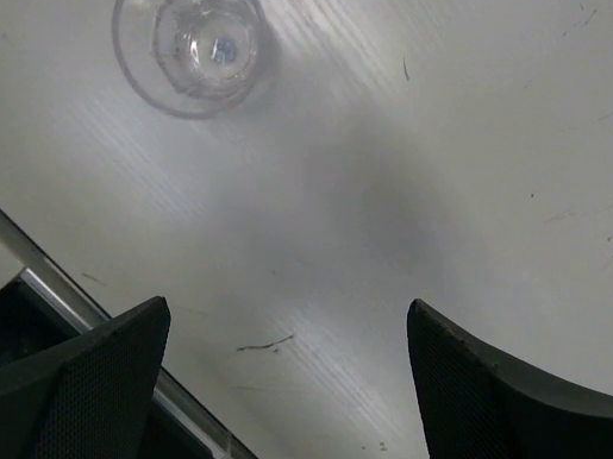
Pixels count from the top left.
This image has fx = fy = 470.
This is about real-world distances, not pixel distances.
How far is pixel <88, 354> to pixel <546, 33>?
Answer: 26.9 cm
Which of these two is further from the camera: pixel <254, 387>, pixel <546, 33>?
Answer: Pixel <254, 387>
I want to know how far pixel <72, 71> is from the camera.
Answer: 26.5 cm
What is the depth separation between pixel <88, 354> and pixel <339, 187>, the farther of the two?
Answer: 18.8 cm
